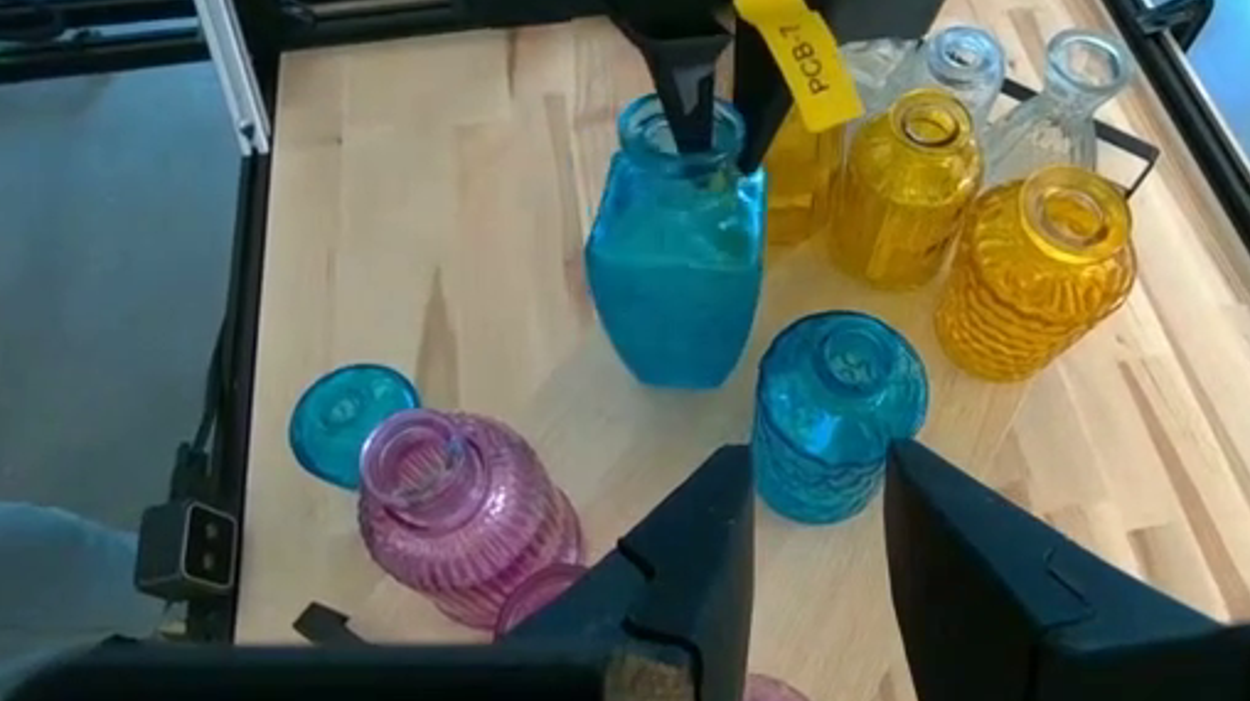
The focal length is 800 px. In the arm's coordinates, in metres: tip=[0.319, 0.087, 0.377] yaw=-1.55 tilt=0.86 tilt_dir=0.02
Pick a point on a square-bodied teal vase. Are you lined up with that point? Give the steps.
Square-bodied teal vase: at (675, 266)
Going straight down, the gripper lands at: (771, 677)
Offset right in the picture ≈ -0.036 m
Offset up in the picture ≈ 0.128 m
Picture right, in the arm's axes = (cos(yaw), sin(yaw)) = (cos(-1.55), sin(-1.55)) = (0.021, -1.000)
Picture up, in the arm's axes = (-sin(yaw), cos(yaw)) = (1.000, 0.021)
Move = offset right × picture right + offset up × picture up = -0.036 × (0.021, -1.000) + 0.128 × (1.000, 0.021) = (0.127, 0.039) m
Target = tip + move = (0.319, 0.087) + (0.127, 0.039) = (0.446, 0.126) m
Distance to move = √(0.127² + 0.039²) = 0.133 m
Lined up (within 0.02 m)? 0.133 ≥ 0.02, so no
